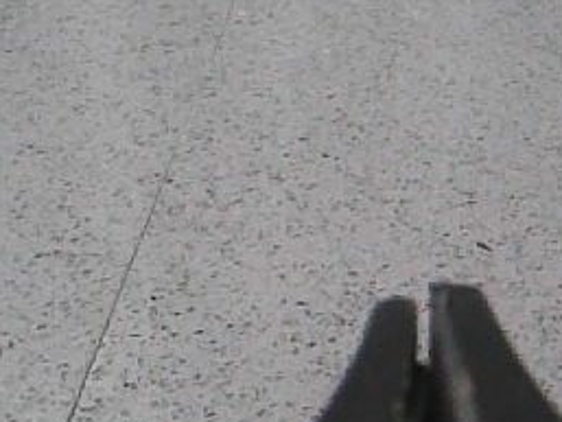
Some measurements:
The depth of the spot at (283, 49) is 0.497 m.
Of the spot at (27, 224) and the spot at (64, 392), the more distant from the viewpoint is the spot at (27, 224).
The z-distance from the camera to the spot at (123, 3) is 0.529 m.
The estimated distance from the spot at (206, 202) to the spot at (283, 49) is 0.115 m.
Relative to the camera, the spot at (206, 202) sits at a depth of 0.411 m.
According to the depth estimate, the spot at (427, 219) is 0.402 m from the camera.
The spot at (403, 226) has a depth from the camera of 0.400 m.
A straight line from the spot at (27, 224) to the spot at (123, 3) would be 0.164 m long.
